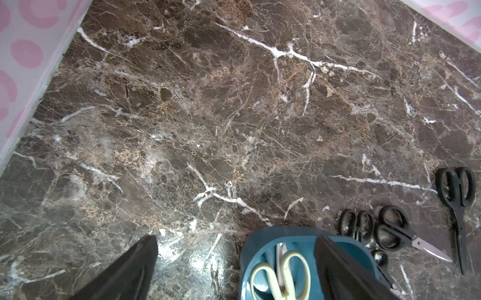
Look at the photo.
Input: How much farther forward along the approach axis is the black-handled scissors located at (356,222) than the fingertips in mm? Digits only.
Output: 125
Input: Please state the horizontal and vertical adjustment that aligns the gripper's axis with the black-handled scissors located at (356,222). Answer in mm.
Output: 191 right, 127 down
